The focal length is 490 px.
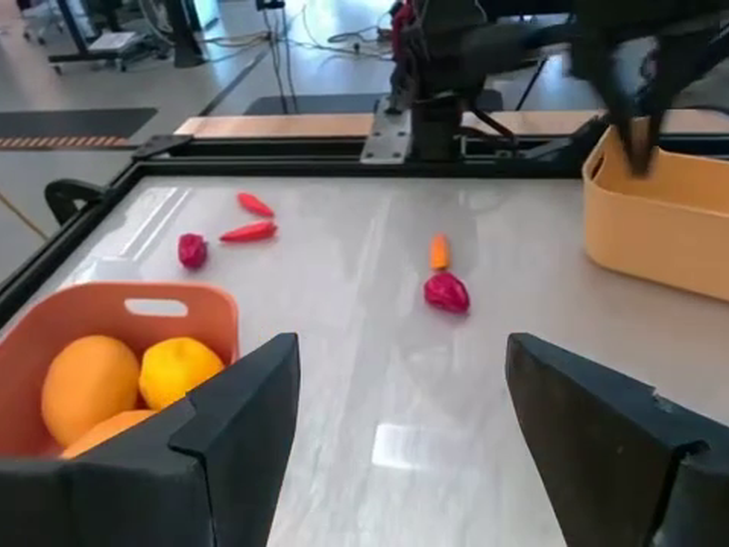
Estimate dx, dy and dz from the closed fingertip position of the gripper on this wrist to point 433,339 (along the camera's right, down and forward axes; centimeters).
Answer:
(4.3, 3.0, 26.2)

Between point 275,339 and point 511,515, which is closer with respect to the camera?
point 275,339

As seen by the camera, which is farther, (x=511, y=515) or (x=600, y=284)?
(x=600, y=284)

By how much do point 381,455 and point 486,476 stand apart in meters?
0.064

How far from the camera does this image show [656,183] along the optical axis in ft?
1.490

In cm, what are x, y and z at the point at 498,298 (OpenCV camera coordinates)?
(10.8, 2.0, 39.8)

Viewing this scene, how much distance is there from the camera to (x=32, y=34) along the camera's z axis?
4.726 metres

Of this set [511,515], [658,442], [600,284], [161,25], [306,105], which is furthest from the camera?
[161,25]

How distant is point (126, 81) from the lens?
3690 millimetres

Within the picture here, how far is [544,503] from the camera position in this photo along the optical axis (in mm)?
273

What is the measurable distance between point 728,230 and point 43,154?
3.353 metres

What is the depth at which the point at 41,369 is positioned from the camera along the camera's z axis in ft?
1.043

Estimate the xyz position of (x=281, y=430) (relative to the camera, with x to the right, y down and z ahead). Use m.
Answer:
(-0.015, 0.029, 0.090)

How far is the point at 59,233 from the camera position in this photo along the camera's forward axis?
51.3 cm

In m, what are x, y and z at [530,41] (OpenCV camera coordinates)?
(0.103, -0.143, 0.305)

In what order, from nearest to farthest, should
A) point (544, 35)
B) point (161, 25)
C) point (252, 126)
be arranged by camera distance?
point (544, 35)
point (252, 126)
point (161, 25)

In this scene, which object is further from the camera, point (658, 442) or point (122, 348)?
point (122, 348)

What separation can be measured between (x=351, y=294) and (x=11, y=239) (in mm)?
2367

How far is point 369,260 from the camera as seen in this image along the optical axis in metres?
0.450

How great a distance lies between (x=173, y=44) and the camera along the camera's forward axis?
12.763 feet

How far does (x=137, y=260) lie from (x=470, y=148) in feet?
1.239

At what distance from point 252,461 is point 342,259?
15.10 inches

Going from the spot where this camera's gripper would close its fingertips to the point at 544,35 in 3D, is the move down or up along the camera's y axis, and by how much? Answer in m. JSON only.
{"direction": "up", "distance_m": 0.167}

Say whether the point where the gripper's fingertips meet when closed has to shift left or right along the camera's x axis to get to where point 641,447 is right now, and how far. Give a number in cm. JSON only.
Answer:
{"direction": "right", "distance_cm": 2.7}

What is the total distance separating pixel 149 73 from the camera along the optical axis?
12.357 ft

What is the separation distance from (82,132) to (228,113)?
915 millimetres

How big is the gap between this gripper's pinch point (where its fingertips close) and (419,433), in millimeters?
222
